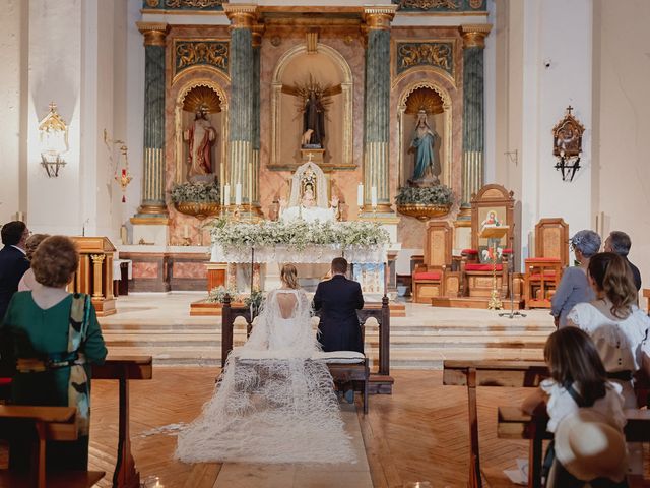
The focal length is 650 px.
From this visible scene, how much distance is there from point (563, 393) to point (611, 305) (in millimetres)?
895

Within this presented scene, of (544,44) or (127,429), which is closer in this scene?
(127,429)

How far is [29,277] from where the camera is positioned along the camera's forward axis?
425 cm

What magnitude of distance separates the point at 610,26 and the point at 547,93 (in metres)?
1.46

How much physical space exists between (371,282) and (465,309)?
1927 mm

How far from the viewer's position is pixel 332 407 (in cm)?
491

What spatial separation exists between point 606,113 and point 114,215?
941cm

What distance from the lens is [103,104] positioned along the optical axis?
12078mm

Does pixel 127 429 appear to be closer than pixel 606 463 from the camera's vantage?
No

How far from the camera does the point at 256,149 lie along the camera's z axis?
14.6 metres

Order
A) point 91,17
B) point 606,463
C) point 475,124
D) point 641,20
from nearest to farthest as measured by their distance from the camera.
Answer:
point 606,463 → point 641,20 → point 91,17 → point 475,124

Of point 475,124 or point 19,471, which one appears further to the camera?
point 475,124

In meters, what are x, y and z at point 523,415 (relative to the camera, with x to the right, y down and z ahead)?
(0.84, 0.73, 2.77)

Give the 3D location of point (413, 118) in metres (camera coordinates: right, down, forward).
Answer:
(2.03, -2.87, 14.91)

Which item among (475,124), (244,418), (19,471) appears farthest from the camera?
(475,124)

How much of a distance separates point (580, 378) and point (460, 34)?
1317 centimetres

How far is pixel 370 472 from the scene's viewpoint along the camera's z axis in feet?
12.9

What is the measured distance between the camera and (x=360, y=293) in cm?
558

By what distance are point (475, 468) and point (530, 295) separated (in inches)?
311

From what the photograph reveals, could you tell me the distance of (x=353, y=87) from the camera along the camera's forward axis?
14.7 metres

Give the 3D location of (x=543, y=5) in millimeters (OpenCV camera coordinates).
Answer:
(3962, -4311, 11812)

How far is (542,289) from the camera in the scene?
10.9 meters

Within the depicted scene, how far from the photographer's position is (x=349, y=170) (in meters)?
14.6
